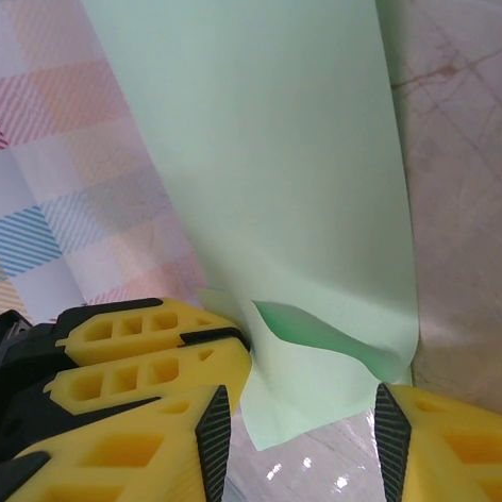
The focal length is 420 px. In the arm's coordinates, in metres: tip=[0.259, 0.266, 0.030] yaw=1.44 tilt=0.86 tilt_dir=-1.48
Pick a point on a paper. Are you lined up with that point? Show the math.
Paper: at (255, 91)
Spot straight below the gripper: (364, 355)
Error right in the picture: about -0.037 m
Error up in the picture: about 0.057 m
Picture right, in the arm's axes = (cos(yaw), sin(yaw)) = (cos(1.44), sin(1.44)) = (0.130, 0.991)
Picture up, in the arm's axes = (-sin(yaw), cos(yaw)) = (-0.991, 0.130)
Move = error right * picture right + error up * picture up = -0.037 * (0.130, 0.991) + 0.057 * (-0.991, 0.130) = (-0.061, -0.029) m
Goal = tip + move = (0.259, 0.266) + (-0.061, -0.029) = (0.198, 0.237) m
Distance to move = sqrt((-0.061)^2 + (-0.029)^2) = 0.068 m
Lined up (within 0.02 m)? 0.068 >= 0.02, so no
